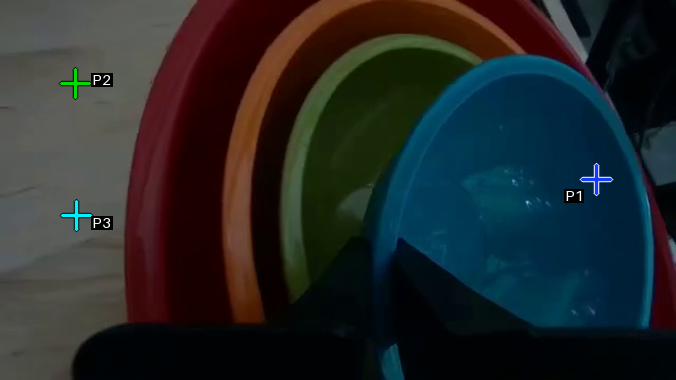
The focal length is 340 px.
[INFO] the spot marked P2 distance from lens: 162 mm
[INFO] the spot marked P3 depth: 149 mm
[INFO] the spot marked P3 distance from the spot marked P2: 64 mm
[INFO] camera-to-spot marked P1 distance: 155 mm
